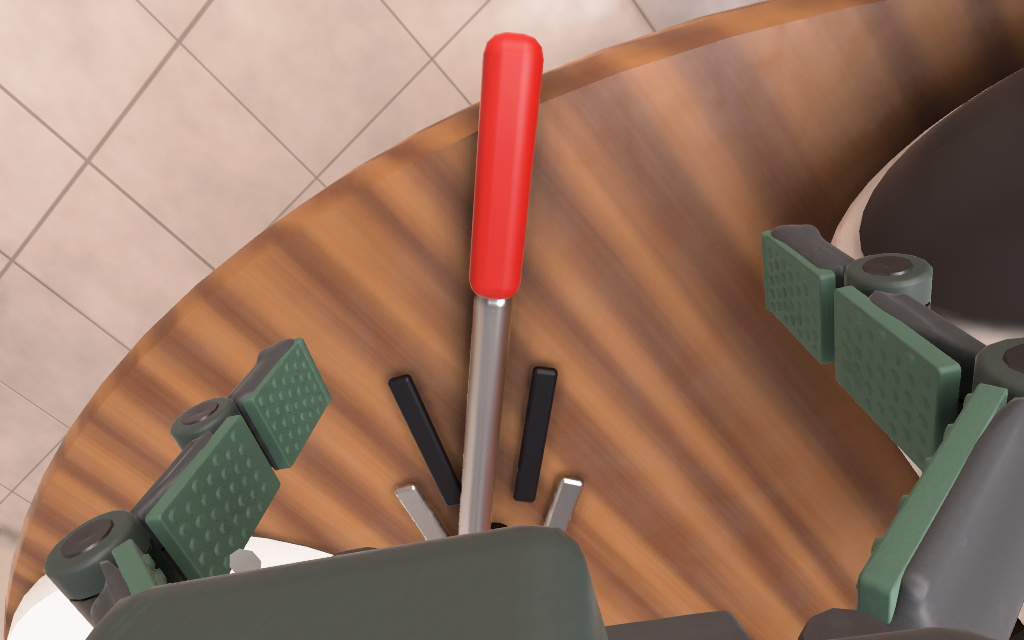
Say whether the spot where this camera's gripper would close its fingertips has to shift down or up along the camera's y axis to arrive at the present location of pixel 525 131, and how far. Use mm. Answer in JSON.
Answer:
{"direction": "up", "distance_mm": 89}

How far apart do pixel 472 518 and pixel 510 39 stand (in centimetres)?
28.3

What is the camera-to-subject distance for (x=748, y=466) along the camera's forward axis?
1.255ft

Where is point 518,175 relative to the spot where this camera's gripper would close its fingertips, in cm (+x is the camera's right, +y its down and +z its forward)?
(-0.2, -7.0, 10.1)

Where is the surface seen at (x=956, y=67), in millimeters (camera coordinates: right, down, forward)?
(212, -120, 270)

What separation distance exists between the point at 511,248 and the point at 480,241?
16mm

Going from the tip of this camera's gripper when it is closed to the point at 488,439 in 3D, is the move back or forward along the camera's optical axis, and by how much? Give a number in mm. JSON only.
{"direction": "forward", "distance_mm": 174}

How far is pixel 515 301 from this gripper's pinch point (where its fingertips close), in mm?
162

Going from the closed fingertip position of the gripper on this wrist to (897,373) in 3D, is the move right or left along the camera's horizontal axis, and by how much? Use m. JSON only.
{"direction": "right", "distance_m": 0.066}

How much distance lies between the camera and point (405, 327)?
34.4 cm

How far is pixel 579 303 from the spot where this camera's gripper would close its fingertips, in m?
0.165

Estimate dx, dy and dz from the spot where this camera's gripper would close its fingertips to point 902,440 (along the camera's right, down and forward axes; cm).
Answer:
(6.8, 2.2, -6.6)

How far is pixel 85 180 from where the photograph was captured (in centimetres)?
106.0

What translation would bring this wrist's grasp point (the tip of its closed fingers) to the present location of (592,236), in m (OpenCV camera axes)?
(0.040, -0.047, 0.142)

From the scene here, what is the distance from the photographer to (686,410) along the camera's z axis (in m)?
0.364

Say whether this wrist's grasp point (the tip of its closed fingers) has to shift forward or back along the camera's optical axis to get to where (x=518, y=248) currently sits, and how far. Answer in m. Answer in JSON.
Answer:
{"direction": "forward", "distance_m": 0.118}

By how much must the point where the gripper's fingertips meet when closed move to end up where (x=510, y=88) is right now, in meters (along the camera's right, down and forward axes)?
(-0.006, -0.105, 0.084)

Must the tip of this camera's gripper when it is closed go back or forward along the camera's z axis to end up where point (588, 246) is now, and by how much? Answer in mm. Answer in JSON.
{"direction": "forward", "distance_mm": 145}

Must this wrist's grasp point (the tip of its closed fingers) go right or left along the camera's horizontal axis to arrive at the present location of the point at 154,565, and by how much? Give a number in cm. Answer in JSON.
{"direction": "left", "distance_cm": 7.0}
